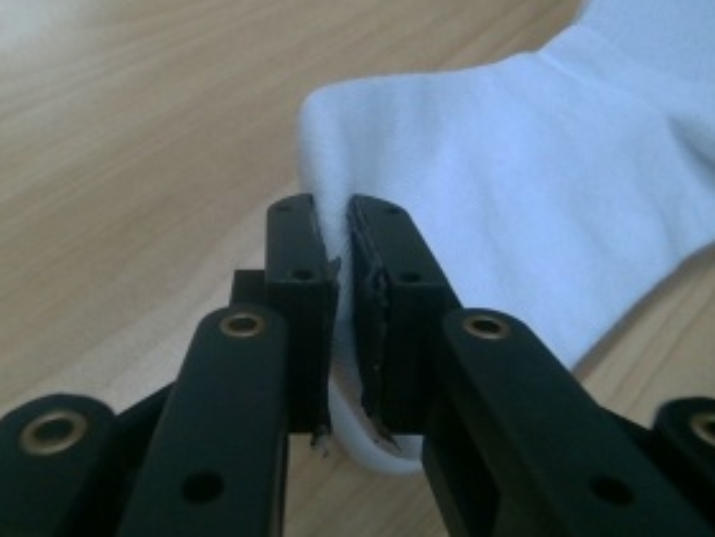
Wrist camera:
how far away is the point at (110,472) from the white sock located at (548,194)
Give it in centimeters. 16
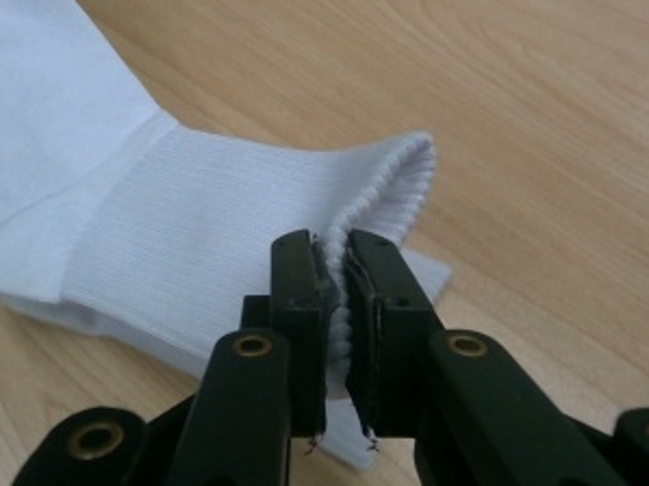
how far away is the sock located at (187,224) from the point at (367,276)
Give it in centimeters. 7
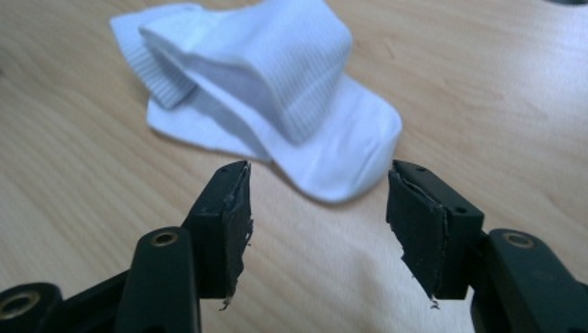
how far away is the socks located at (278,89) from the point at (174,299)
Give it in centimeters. 13
